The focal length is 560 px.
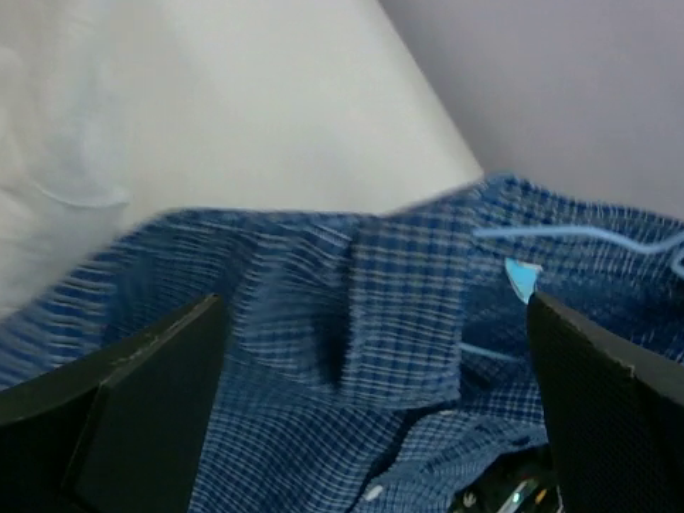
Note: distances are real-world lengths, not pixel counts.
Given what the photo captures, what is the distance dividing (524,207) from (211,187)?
0.405m

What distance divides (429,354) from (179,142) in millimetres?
434

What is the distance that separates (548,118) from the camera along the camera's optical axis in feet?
2.563

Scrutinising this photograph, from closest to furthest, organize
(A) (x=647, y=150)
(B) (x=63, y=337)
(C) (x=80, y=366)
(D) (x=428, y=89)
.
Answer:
(C) (x=80, y=366)
(B) (x=63, y=337)
(A) (x=647, y=150)
(D) (x=428, y=89)

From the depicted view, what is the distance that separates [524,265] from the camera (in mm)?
243

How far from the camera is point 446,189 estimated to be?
0.770 metres

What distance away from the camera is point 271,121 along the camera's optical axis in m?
0.651

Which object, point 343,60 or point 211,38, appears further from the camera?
point 343,60

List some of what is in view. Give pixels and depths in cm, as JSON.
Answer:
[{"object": "small light-blue label", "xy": [523, 279], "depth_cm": 24.6}]

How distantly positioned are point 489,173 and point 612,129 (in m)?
0.208

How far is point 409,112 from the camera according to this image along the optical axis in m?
0.794

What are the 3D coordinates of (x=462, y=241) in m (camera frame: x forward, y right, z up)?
(0.207, 0.046, 0.006)

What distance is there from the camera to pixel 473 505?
22.75 inches

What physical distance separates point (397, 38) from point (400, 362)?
734 millimetres

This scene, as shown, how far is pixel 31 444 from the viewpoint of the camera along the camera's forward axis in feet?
0.232

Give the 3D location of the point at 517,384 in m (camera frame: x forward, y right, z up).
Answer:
(0.290, 0.093, -0.067)

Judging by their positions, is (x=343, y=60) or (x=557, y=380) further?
(x=343, y=60)

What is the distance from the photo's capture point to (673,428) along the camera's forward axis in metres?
0.074
